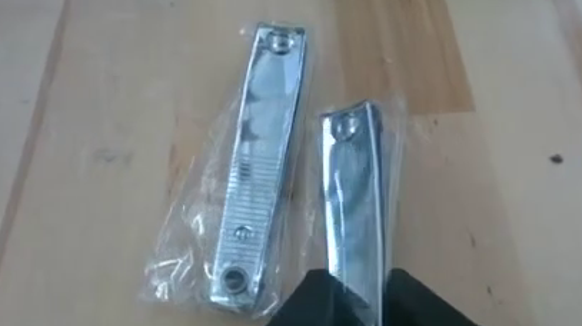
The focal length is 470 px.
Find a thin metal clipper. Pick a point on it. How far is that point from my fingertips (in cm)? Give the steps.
Where the fingertips would meet: at (363, 292), depth ≈ 11.0 cm
Thin metal clipper: at (275, 77), depth ≈ 13.2 cm
Ahead = object depth - fingertip depth = 13.2 - 11.0 = 2.2 cm
Right of the fingertips ≈ -2.3 cm
Down from the fingertips ≈ -5.7 cm
Total distance = √(ahead² + right² + down²) = √(2.2² + (-2.3)² + (-5.7)²) = 6.5 cm
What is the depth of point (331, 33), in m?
0.15
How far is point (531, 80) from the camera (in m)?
0.14
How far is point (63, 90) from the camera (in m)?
0.14
